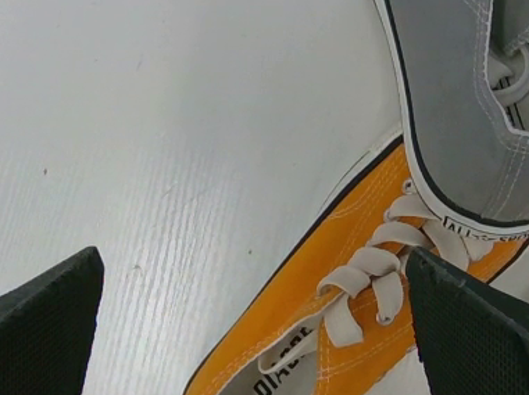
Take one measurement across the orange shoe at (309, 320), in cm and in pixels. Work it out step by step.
Physical size ≈ 6.6 cm
Edge pixels: (271, 279), (370, 387)
Size in pixels = √((370 − 271)² + (387 − 279)²) = 147 px
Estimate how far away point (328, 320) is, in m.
0.223
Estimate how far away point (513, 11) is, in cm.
22.1
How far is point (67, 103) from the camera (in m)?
0.336
